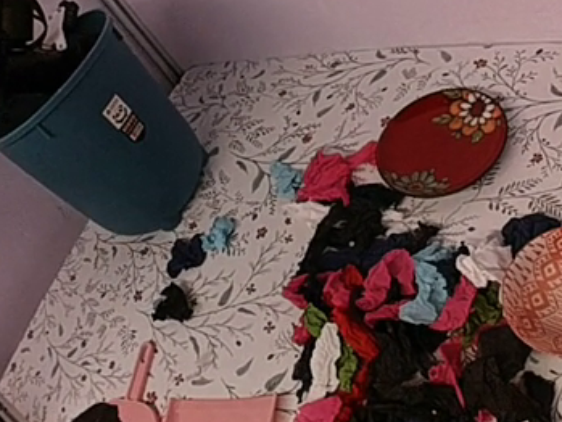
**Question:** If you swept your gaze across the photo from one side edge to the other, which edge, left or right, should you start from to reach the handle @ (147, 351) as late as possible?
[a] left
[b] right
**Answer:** b

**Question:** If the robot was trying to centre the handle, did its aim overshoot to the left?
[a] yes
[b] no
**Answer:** b

